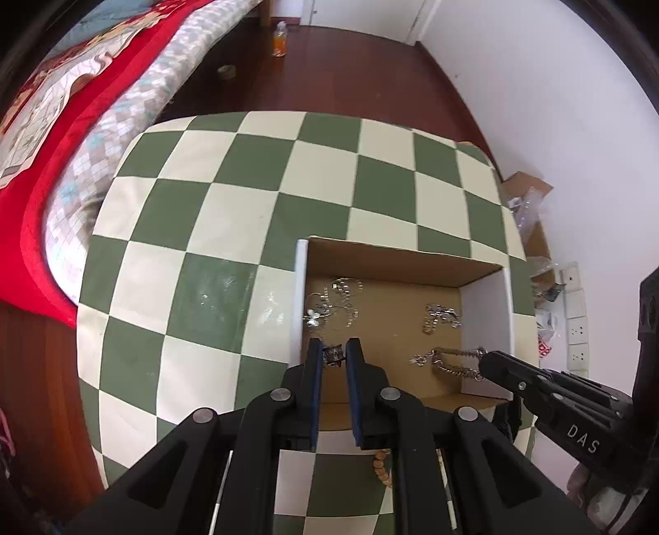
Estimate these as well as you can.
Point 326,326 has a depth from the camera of 0.210 metres.
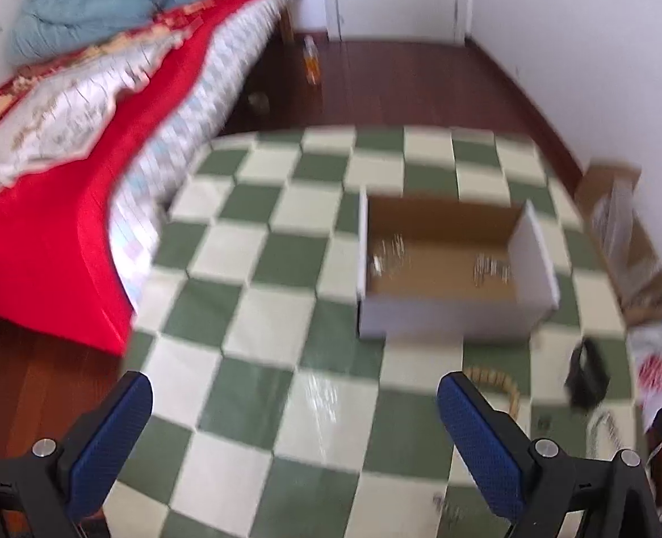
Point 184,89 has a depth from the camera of 0.597 metres.
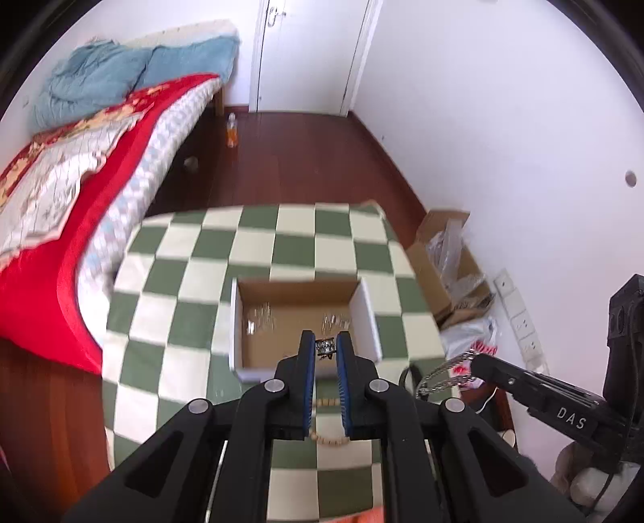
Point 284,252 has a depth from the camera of 0.429 metres.
